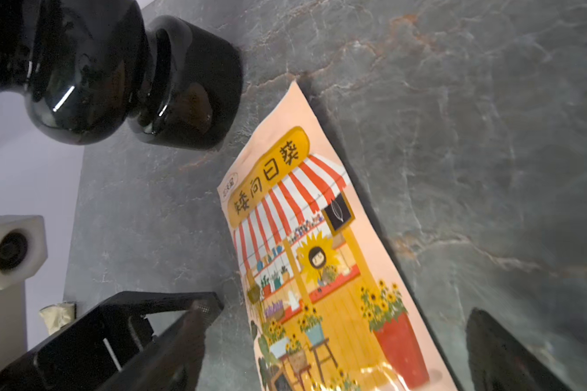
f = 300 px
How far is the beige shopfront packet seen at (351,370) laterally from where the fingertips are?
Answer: 0.9 cm right
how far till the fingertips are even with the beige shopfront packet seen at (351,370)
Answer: 2.2 cm
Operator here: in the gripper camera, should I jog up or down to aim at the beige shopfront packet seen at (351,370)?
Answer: down
